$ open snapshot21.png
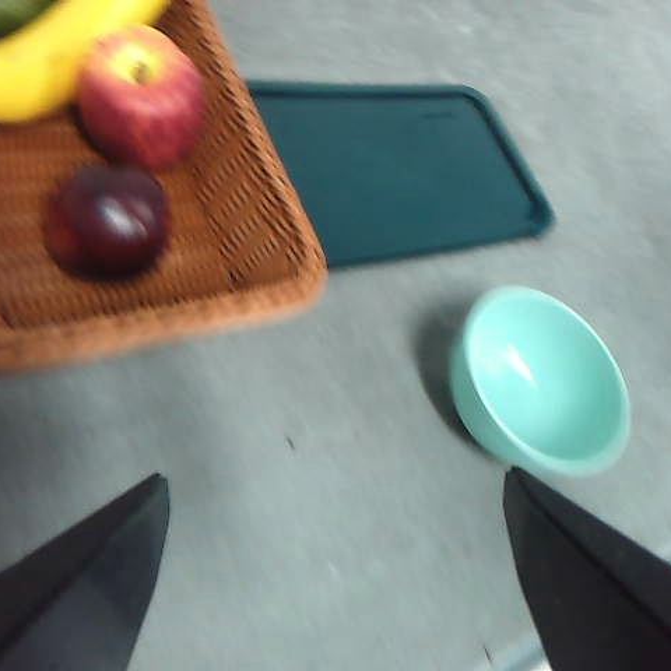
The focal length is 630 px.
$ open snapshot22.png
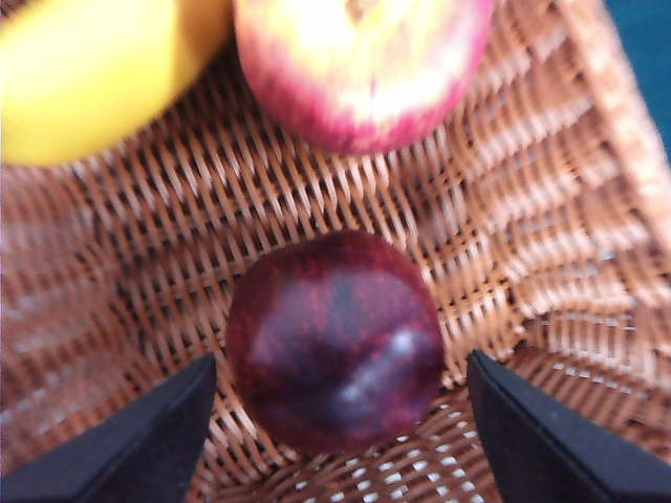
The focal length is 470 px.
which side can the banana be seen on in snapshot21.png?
Left.
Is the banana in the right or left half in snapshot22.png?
Left.
